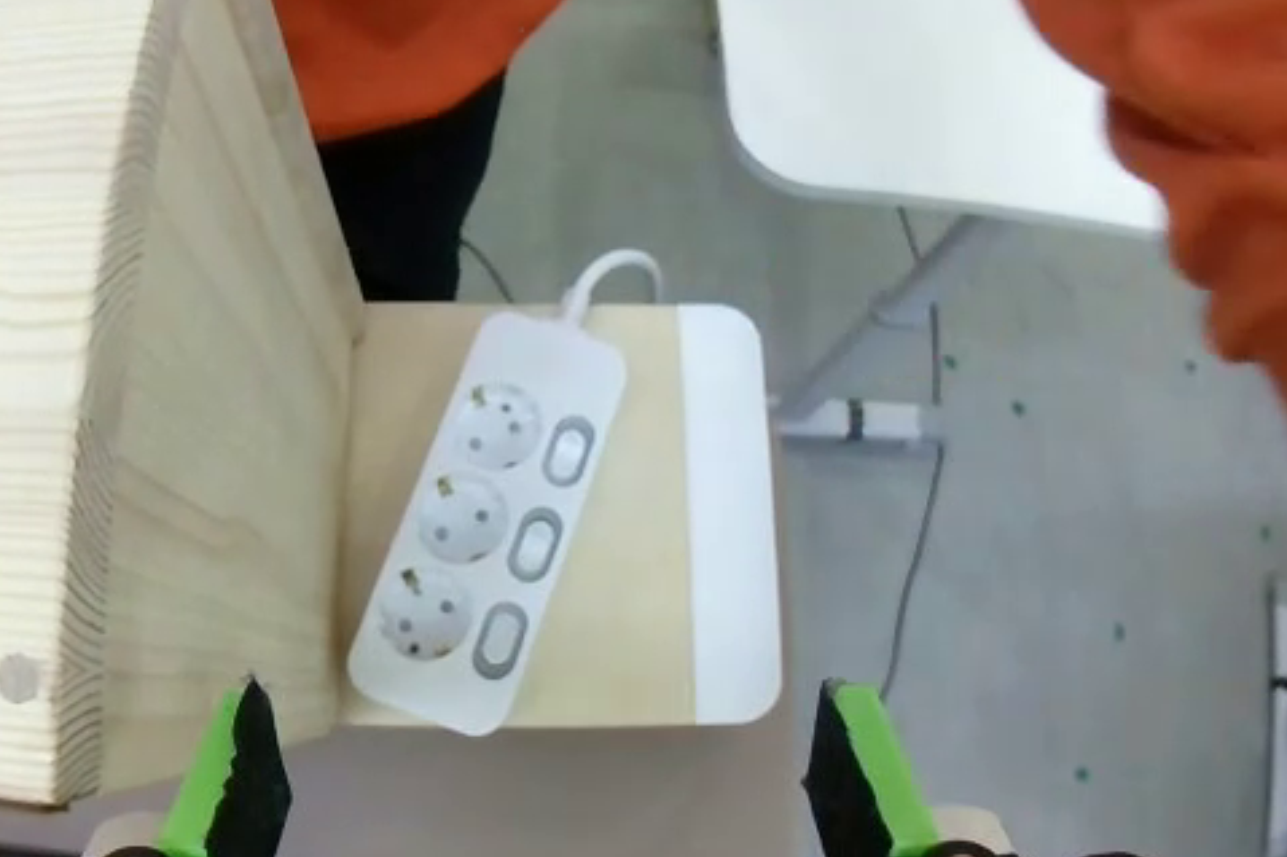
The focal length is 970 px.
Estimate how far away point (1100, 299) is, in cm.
152.1
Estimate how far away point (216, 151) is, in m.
0.212
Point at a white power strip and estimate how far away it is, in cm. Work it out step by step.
Position in the image: (479, 552)
Opposite edges: (417, 716), (562, 320)
Apparent size = √((562 - 417)² + (716 - 320)²) = 422 px
Real size ≈ 17.9 cm
Distance = focal length × real size / apparent size = 970 × 17.9 / 422 = 41.1 cm
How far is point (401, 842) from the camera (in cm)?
44.6
